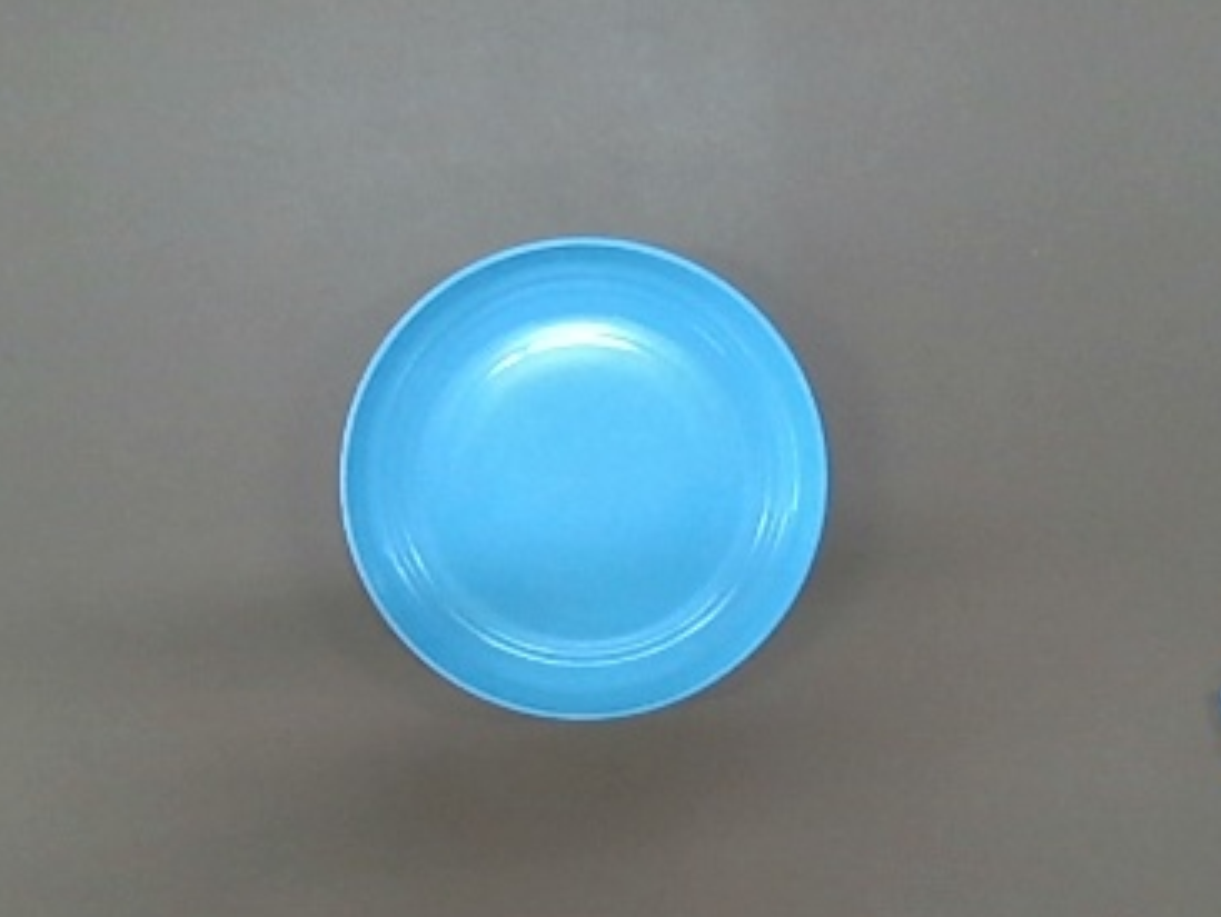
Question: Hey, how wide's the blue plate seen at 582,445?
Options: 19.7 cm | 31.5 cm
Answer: 19.7 cm

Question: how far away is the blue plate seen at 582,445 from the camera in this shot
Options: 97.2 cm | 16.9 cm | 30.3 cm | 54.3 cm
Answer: 54.3 cm

